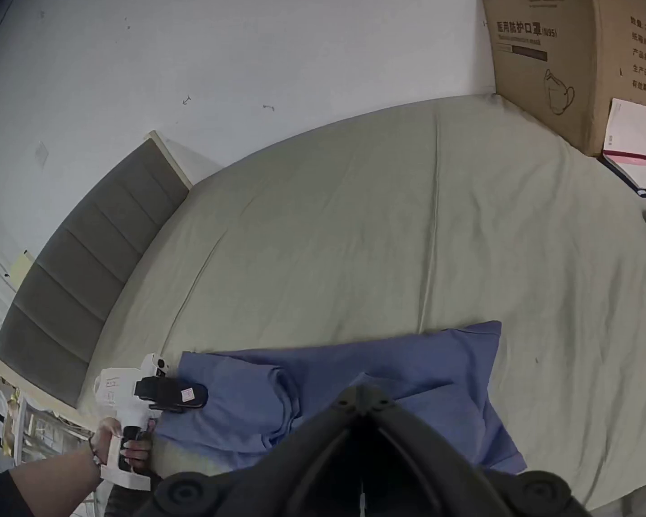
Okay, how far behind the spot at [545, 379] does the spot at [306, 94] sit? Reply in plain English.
It's 74.6 cm deeper.
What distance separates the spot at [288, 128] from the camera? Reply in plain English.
102.6 cm or so.
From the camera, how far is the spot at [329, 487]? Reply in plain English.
That's 5.6 cm.
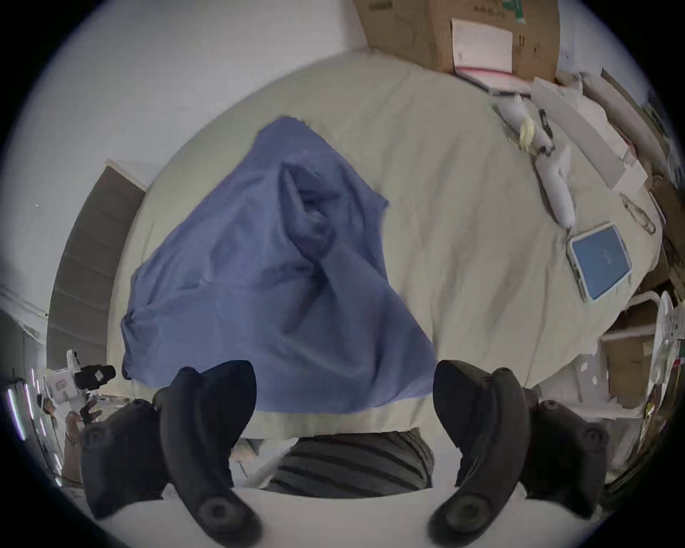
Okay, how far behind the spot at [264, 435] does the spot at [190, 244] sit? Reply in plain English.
It's 12.5 cm deeper.
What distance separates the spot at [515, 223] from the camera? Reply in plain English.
15.5 cm or so.
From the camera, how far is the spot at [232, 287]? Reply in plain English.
That's 22.8 cm.
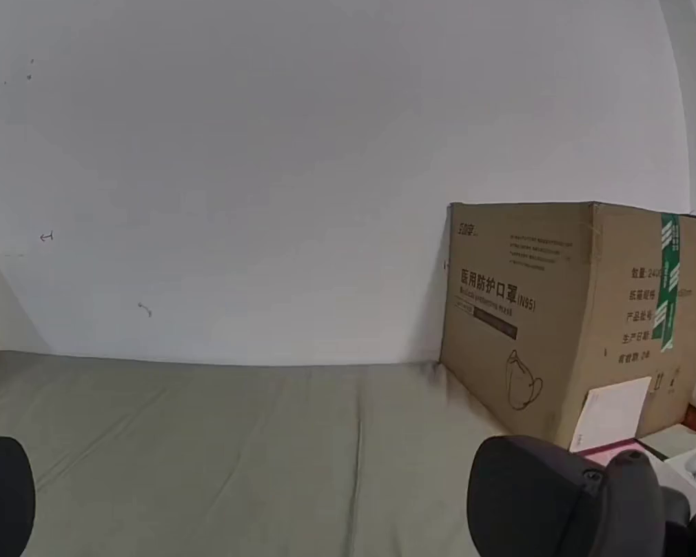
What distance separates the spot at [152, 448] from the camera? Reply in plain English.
63.9 cm or so.
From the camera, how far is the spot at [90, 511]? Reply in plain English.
That's 43.4 cm.
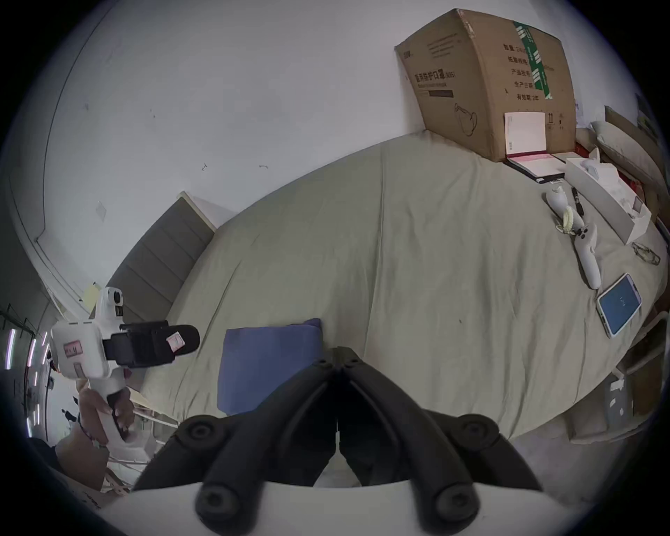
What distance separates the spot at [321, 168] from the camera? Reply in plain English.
97.9 cm or so.
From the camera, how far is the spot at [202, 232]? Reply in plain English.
That's 112.1 cm.
